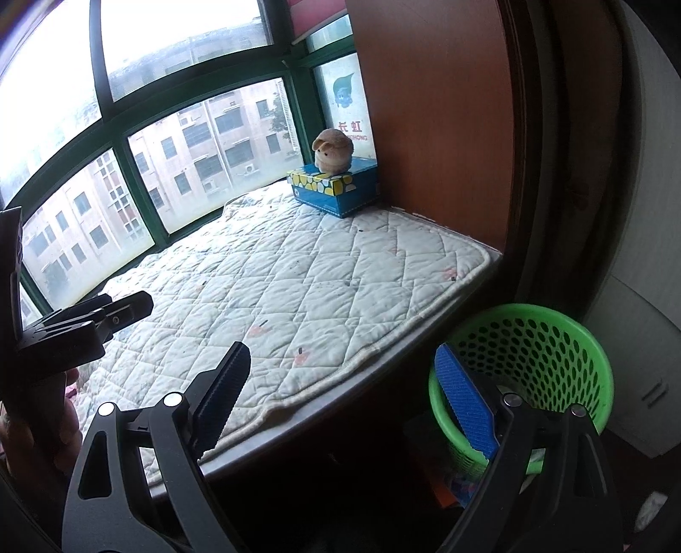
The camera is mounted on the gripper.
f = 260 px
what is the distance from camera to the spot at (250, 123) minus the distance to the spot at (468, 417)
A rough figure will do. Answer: 66cm
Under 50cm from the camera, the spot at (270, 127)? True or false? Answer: False
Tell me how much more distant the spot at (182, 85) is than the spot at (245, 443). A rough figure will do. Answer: 29cm
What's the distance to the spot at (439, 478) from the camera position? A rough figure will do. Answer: 34cm
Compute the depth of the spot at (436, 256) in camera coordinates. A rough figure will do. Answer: 38cm
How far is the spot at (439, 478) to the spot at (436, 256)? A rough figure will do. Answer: 40cm
